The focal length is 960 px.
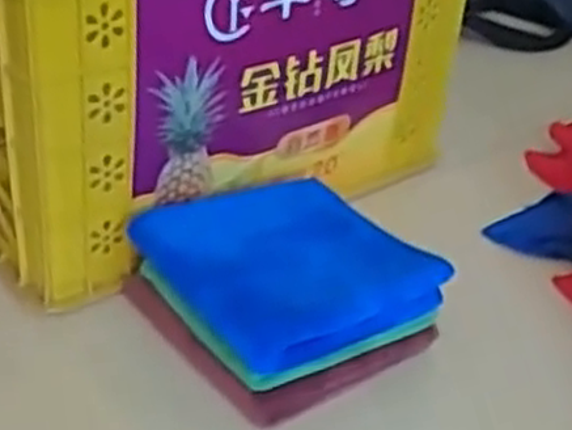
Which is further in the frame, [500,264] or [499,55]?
[499,55]

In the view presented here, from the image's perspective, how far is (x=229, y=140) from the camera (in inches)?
31.26

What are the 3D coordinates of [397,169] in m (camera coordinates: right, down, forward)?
(0.111, -0.046, 0.978)

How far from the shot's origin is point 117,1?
25.83 inches

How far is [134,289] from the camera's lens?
772mm

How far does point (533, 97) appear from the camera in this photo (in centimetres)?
132.1

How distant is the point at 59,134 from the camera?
27.42 inches

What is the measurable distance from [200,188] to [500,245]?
0.291m

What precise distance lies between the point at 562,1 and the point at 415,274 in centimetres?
91.6

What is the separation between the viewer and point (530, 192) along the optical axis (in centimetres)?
108.5

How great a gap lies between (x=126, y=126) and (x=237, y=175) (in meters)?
0.130

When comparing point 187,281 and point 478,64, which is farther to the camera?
point 478,64

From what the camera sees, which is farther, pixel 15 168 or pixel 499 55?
pixel 499 55

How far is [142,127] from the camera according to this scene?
72.8 cm

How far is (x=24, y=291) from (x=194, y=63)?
0.749 feet

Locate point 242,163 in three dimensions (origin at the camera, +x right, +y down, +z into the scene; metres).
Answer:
(-0.037, -0.044, 0.814)

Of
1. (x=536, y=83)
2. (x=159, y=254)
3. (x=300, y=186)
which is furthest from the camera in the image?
(x=536, y=83)

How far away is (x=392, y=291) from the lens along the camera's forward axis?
67.9cm

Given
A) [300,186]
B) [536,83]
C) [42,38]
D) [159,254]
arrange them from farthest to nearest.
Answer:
[536,83] > [300,186] > [159,254] > [42,38]

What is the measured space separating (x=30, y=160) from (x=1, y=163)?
71 millimetres

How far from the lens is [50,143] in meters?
0.701

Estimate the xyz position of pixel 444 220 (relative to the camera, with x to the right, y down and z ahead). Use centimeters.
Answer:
(17.3, 0.6, 107.9)

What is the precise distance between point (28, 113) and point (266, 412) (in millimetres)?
271
